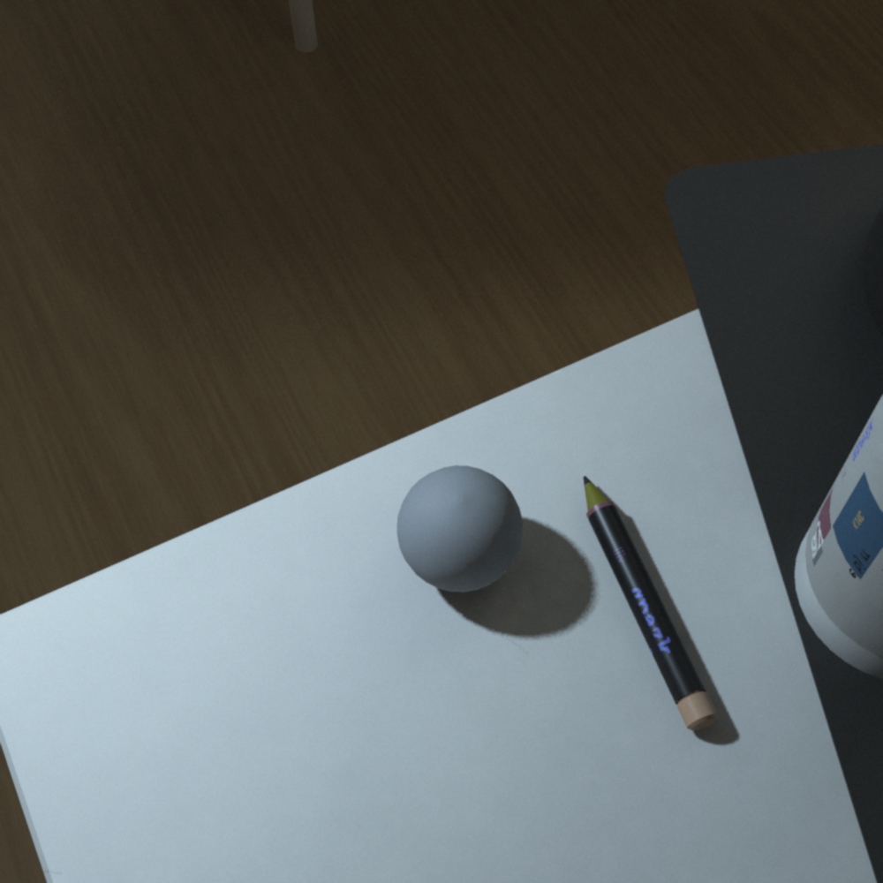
> Camera-to-pen at <649, 610> range? No need to be exact.
16 inches.
> Can you tell how much farther the camera is from the point at <44, 366> than from the point at <873, 451>? No need to be exact.
By about 40 inches.
> Which would the camera see as farther away: the point at <519, 502> or the point at <448, 76>?
The point at <448, 76>, it's more distant.
> Please report the distance between the lens and the ball at <459, 528>. No need to be exact.
15 inches, roughly.
> What's the straight distance from the ball at <459, 528> over to the pen at <649, 610>? No need to be exact.
roughly 3 inches
> What is the true 3D distance from the point at <44, 366> to the point at <577, 299>? No need to be exact.
I get 23 inches.
> how far between the point at <221, 198> and the point at <873, 451>
No need to be exact.
I'd say 48 inches.
